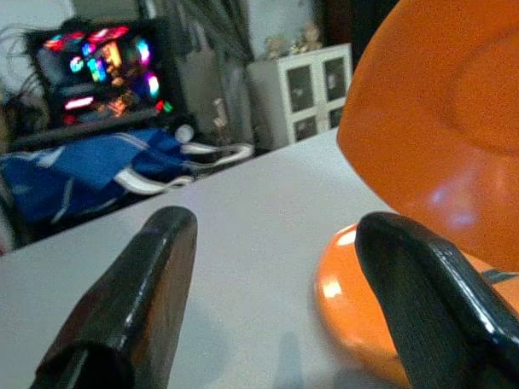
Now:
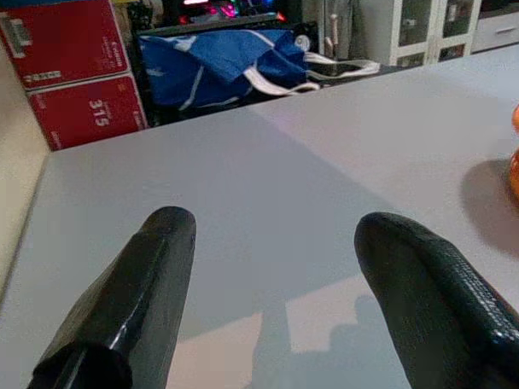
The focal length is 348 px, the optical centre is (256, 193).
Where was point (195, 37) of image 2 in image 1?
[61, 150]
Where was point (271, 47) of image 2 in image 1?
[144, 148]
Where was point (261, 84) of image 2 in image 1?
[135, 185]
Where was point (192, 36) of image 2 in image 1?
[59, 148]
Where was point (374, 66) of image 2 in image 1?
[247, 150]
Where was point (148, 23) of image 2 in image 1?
[32, 127]
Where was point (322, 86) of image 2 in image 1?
[196, 178]
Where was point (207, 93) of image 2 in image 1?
[80, 201]
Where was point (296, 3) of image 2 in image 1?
[178, 96]
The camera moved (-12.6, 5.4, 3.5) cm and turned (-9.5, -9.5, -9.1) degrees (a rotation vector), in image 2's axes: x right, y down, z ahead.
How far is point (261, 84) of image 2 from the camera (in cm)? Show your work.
Same point in image 1: (135, 185)
Lens distortion: small
Corrected for the turn = (135, 185) rotated by (9.5, 9.5, 9.1) degrees = (202, 114)
Parallax in x = 202 - 261 = -59 px
Pixels from centre = 202 - 256 = -54 px
Depth = (focal length × move right - pixels from centre × move ahead) / parallax = (348 × (-12.6) - (-54) × 3.5) / (-59) = (-4384.8 - (-189)) / (-59) = -4195.8 / (-59) = 71.1 cm
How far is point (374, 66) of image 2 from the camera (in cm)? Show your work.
Same point in image 1: (247, 150)
Lens distortion: small
Corrected for the turn = (247, 150) rotated by (9.5, 9.5, 9.1) degrees = (318, 93)
Parallax in x = 318 - 374 = -56 px
Pixels from centre = 318 - 256 = 62 px
Depth = (focal length × move right - pixels from centre × move ahead) / parallax = (348 × (-12.6) - 62 × 3.5) / (-56) = (-4384.8 - 217) / (-56) = -4601.8 / (-56) = 82.2 cm
